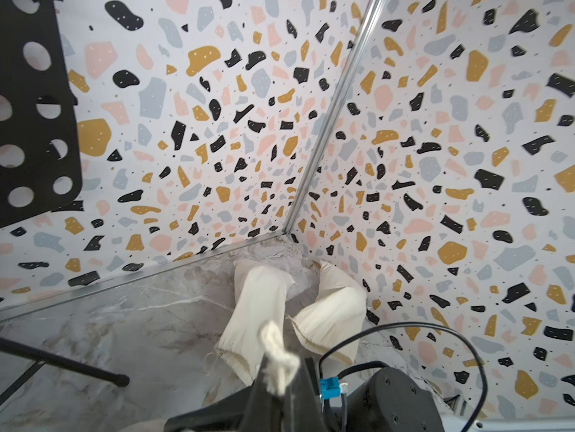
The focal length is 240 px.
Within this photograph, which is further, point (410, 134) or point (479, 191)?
point (410, 134)

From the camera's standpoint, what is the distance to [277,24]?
52.6cm

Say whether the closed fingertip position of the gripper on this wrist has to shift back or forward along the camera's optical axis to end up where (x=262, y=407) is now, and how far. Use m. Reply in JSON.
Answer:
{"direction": "back", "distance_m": 0.030}

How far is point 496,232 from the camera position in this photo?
0.562 meters

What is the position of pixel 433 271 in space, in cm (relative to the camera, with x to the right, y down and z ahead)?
(40.4, 14.5, 66.9)

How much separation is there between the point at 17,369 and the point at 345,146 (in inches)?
34.56

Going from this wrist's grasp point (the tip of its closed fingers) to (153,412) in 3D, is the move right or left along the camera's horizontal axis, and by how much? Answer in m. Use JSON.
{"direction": "left", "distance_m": 0.235}

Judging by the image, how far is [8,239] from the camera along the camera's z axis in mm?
410

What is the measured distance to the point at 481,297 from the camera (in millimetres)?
602

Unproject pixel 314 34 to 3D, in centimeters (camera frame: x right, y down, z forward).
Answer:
(6.5, -40.8, 59.7)

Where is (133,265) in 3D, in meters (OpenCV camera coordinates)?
(-0.399, 0.121, 0.614)

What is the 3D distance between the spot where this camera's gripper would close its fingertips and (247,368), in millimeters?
447

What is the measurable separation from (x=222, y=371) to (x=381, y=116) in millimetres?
728

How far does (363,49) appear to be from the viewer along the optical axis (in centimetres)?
69.5

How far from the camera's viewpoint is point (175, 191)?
0.581 metres

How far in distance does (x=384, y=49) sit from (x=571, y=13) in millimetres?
334

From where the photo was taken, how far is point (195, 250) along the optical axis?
0.734m

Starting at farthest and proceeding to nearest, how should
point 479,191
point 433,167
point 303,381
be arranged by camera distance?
point 433,167 → point 479,191 → point 303,381

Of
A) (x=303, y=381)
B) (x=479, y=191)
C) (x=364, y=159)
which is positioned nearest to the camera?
(x=303, y=381)

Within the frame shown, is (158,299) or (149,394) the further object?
(158,299)

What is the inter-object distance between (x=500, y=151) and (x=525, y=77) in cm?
13.1

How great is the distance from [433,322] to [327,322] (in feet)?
1.076

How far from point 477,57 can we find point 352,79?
30.0cm

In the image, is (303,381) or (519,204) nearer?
(303,381)

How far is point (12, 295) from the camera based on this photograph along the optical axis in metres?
0.459

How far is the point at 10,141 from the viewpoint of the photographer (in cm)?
23.5

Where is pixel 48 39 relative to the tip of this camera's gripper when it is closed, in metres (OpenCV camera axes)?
(-0.234, -0.217, 0.147)
